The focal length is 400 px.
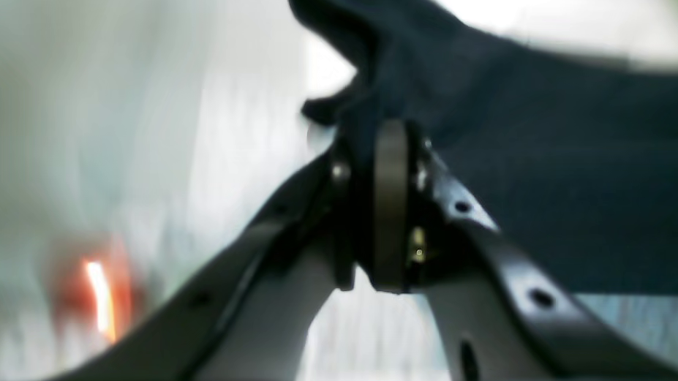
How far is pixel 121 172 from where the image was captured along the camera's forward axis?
0.339 m

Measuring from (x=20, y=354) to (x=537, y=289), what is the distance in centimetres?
36.7

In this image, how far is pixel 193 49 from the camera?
0.384 m

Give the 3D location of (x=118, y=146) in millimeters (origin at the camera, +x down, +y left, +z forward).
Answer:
(-37, 182, 346)

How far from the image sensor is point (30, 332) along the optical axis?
0.309 m

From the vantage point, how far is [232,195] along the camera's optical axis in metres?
0.340

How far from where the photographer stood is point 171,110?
1.184 feet

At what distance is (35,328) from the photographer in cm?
31.0

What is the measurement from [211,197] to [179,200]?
2.5 cm

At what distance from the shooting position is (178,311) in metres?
0.065

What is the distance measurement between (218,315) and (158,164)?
0.313 metres

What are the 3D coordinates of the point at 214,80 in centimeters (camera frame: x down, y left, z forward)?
(-10.3, 11.4, 37.5)

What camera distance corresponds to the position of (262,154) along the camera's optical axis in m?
0.353

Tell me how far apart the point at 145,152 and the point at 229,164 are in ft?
0.224

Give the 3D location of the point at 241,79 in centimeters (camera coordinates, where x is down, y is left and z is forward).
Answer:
(-10.5, 9.0, 37.8)

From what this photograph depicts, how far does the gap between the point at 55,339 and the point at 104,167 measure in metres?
0.130

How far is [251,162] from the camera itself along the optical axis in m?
0.350
